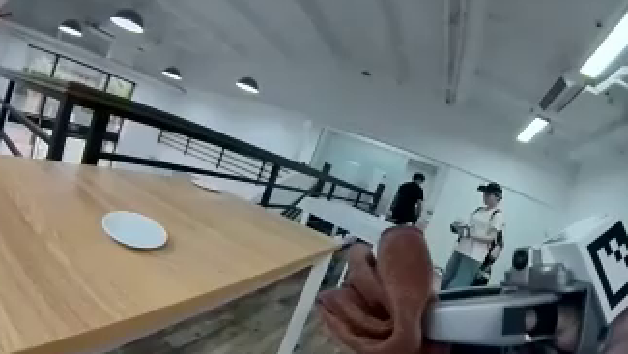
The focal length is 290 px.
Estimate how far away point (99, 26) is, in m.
4.99
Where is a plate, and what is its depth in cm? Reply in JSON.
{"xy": [138, 231], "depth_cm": 52.8}
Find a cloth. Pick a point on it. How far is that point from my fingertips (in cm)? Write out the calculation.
Where the fingertips would meet: at (330, 346), depth ~ 11.0 cm
Cloth: at (373, 314), depth ~ 16.6 cm
Ahead = object depth - fingertip depth = 16.6 - 11.0 = 5.6 cm
Right of the fingertips ~ 3.0 cm
Down from the fingertips ~ 0.7 cm
Straight-line distance = sqrt(ahead**2 + right**2 + down**2) = sqrt(5.6**2 + 3.0**2 + 0.7**2) = 6.4 cm
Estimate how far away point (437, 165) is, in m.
5.42
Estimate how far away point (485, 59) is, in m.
3.47
